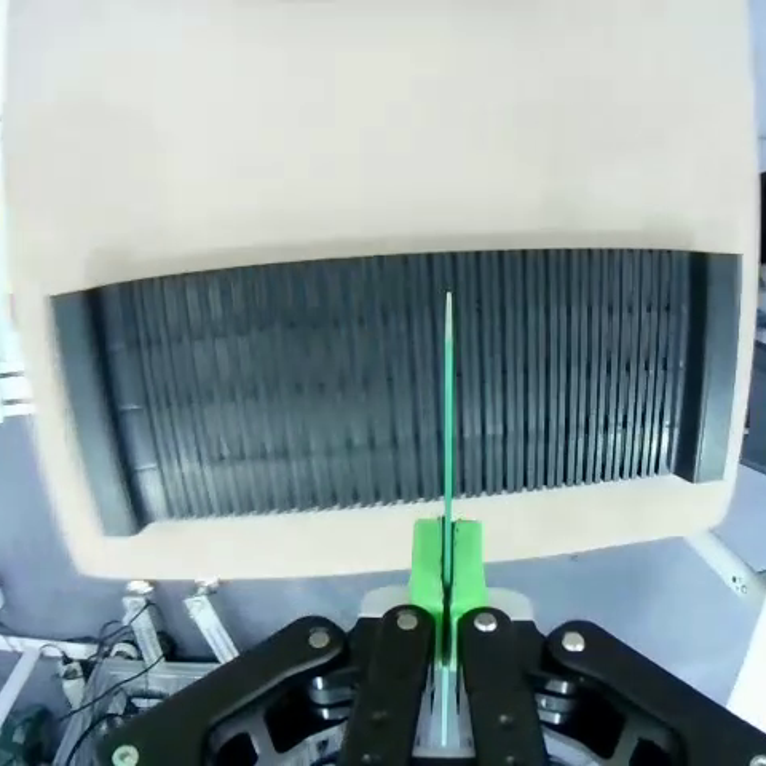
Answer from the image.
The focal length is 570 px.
**Question:** teleop here, will the rack @ (278, 401) fit between the pads at 40cm open?
**Answer:** yes

**Question:** Camera-to-rack @ (278, 401) range (centimetres)? Reply in plain English.
**Answer:** 38cm or so.

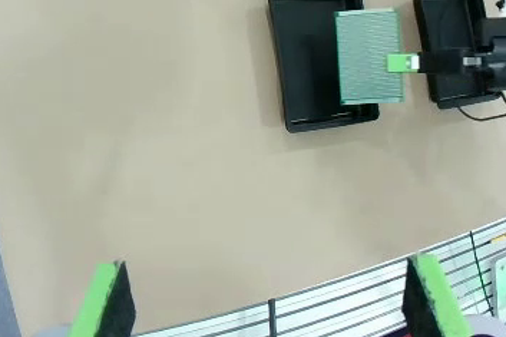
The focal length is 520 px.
**Question:** teleop here, will the board @ (369, 56) fit between the pads at 2.8cm open?
**Answer:** no

**Question:** Camera-to-board @ (369, 56) range (centimetres)? Reply in plain English.
**Answer:** 64cm or so.

